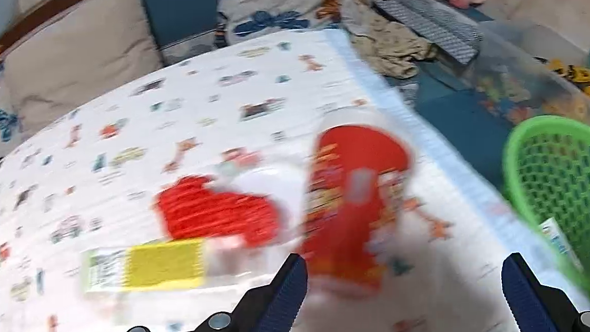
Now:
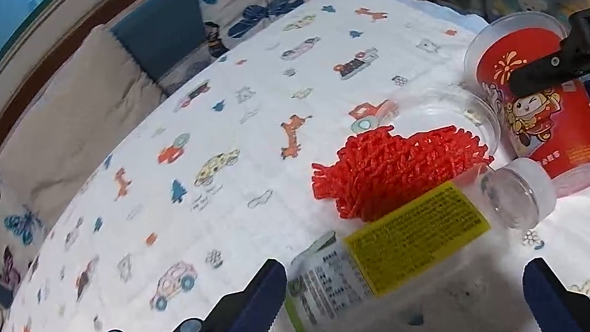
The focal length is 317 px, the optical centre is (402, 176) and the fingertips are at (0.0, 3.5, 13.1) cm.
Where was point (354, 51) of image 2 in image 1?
[269, 95]
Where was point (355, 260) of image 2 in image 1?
[128, 262]
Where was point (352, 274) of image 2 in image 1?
[122, 269]
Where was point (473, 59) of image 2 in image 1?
[315, 139]
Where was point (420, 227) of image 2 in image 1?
[167, 260]
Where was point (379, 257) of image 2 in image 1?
[139, 267]
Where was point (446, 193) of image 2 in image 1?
[195, 245]
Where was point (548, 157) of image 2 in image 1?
[307, 254]
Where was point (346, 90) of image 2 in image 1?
[236, 131]
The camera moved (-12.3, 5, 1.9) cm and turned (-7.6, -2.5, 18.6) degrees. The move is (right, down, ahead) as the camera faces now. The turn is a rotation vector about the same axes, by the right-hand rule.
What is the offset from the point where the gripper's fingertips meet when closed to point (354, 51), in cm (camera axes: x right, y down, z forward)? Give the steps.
Same point in image 1: (269, 95)
Lens distortion: too large to triangulate
Estimated depth ≈ 32.6 cm
Right of the camera ≈ -5.3 cm
Down from the camera ≈ -13.7 cm
Offset = (right, down, depth) − fingertips = (-5.3, -13.7, 32.6) − (0.0, 3.5, 13.1) = (-5.3, -17.2, 19.5) cm
Would closing now pinch that exact spot? no
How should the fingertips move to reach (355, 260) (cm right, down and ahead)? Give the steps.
Same point in image 1: (128, 262)
Lens distortion: too large to triangulate
Estimated depth ≈ 13.5 cm
Right of the camera = (x − centre x) × depth ÷ focal length = (355 − 402) × 13.5 ÷ 317 = -2.0 cm
Down from the camera = (y − centre y) × depth ÷ focal length = (260 − 176) × 13.5 ÷ 317 = 3.6 cm
Offset = (right, down, depth) − fingertips = (-2.0, 3.6, 13.5) − (0.0, 3.5, 13.1) = (-2.0, 0.1, 0.4) cm
Would closing now pinch that exact spot? maybe
